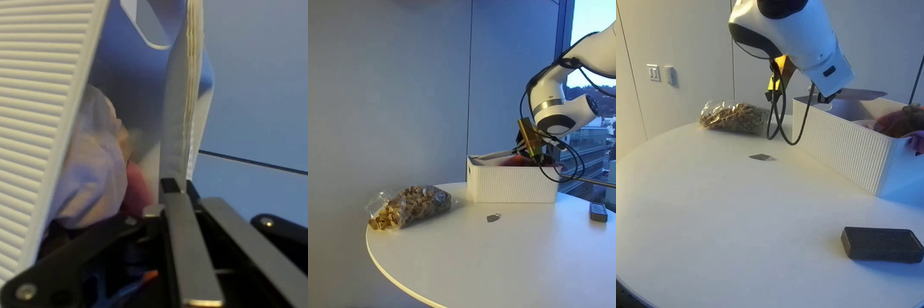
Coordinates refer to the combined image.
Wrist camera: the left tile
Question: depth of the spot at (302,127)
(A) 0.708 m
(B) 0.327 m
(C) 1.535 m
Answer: A

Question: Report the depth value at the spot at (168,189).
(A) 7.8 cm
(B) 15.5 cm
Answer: B

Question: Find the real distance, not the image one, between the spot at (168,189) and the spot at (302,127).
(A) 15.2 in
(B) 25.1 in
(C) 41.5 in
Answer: B

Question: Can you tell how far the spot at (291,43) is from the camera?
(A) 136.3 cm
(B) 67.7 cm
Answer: B

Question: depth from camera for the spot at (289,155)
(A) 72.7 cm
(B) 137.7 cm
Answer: A

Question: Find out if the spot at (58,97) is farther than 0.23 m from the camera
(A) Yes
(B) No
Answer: B

